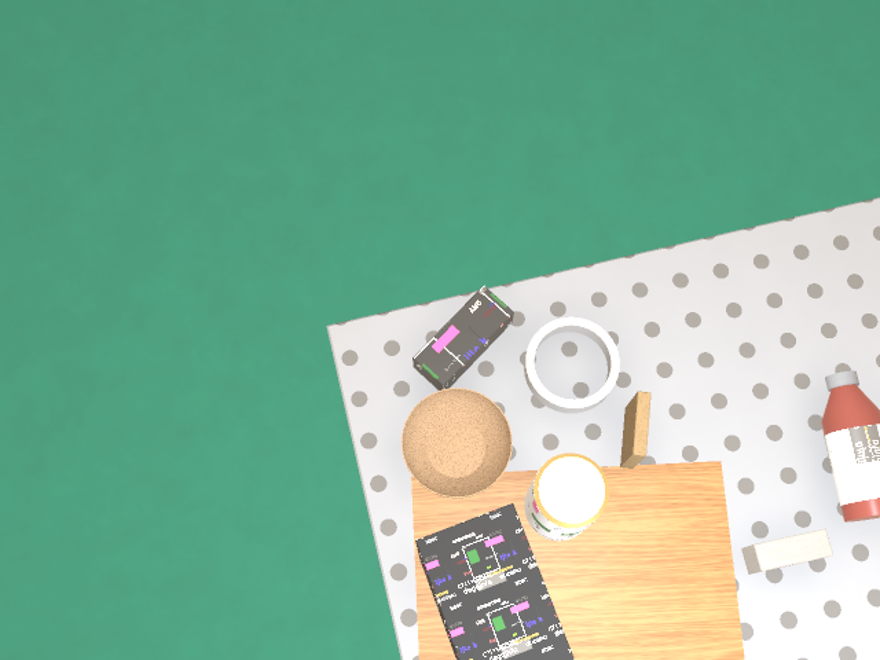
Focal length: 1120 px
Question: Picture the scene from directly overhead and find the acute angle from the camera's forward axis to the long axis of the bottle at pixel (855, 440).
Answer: 8°

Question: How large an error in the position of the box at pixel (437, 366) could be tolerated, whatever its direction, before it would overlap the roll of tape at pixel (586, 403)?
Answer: 2.8 centimetres

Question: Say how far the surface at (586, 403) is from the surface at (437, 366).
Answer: 15.0 centimetres

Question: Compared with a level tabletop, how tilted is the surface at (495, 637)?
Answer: 0°

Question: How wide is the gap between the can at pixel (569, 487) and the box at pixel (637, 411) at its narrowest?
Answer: 4.0 centimetres

